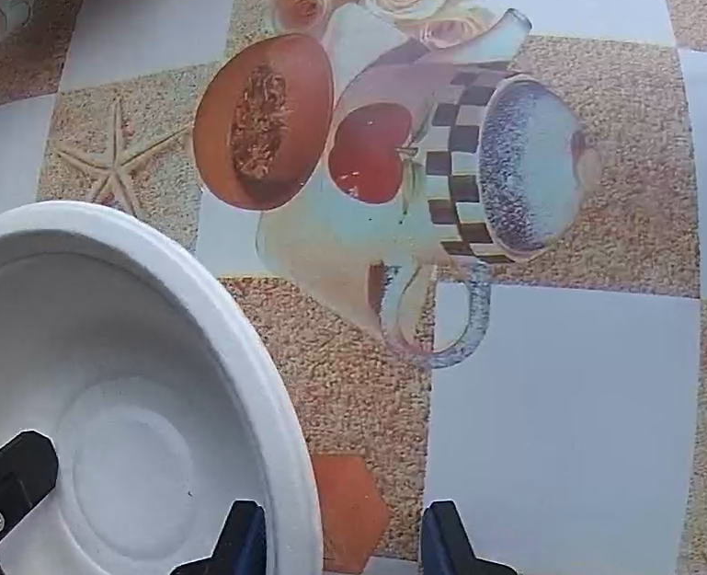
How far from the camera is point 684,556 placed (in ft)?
0.309

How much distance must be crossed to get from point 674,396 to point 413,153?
0.075 m

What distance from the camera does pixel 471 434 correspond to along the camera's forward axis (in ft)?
0.361

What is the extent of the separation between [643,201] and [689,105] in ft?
0.091

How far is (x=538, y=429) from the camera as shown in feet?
0.351

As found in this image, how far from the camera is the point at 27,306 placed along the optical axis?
4.73 inches

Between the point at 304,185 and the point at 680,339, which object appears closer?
the point at 680,339

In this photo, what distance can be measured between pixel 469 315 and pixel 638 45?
0.250 feet

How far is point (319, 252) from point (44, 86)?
4.48 inches

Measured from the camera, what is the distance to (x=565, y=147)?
11.3 cm

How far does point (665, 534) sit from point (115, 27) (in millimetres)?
198

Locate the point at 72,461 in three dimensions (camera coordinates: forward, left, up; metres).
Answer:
(0.132, 0.075, -0.044)

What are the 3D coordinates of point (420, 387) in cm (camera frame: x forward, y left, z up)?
(11.4, -1.4, -2.0)

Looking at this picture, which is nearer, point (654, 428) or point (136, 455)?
point (654, 428)

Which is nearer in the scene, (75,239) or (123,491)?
(75,239)

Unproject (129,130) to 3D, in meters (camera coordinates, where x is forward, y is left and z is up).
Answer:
(0.144, 0.061, 0.045)

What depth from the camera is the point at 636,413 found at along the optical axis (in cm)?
10.2

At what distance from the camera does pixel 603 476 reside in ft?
0.334

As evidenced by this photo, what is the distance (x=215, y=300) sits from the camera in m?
0.094

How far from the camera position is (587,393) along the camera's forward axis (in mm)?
105

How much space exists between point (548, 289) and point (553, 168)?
2.6 cm
